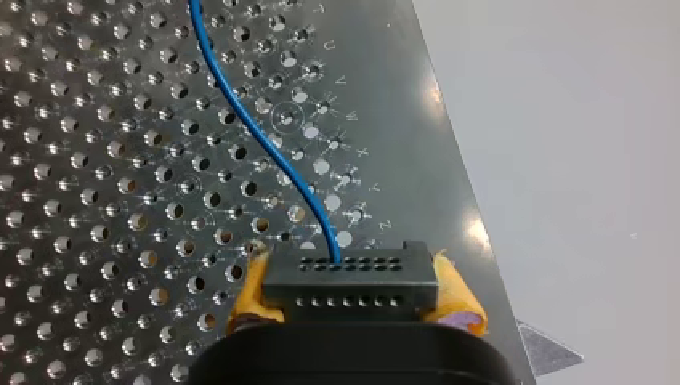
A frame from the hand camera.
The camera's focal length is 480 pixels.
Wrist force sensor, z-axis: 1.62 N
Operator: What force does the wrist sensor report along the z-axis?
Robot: The wrist sensor reports 1.62 N along the z-axis.
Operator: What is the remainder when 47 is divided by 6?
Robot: Five
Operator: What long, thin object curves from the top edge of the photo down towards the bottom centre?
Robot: A blue cable
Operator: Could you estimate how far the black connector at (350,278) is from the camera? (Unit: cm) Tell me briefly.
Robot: Roughly 10.8 cm from the viewpoint.
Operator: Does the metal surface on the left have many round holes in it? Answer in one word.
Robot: Yes
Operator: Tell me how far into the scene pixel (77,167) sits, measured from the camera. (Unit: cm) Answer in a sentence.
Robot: I'd say 25.4 cm.
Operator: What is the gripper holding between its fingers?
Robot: A dark connector with rows of holes
